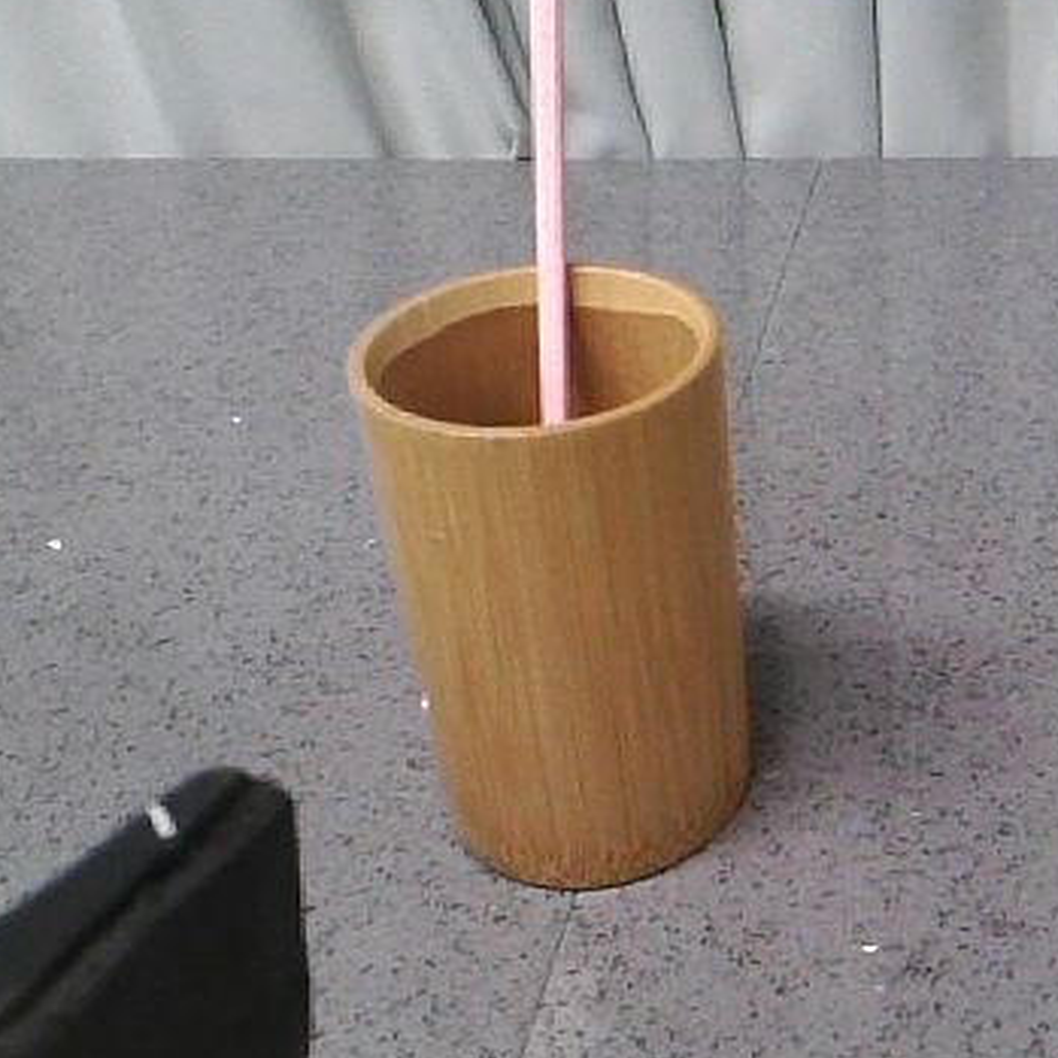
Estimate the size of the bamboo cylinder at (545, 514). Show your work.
True span ≈ 14.8 cm
Opposite edges: (528, 271), (572, 885)
Apparent span = sqrt((572 - 528)^2 + (885 - 271)^2) = 616 px
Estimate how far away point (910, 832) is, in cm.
37.0
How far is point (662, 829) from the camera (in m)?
0.36
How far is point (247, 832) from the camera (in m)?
0.10
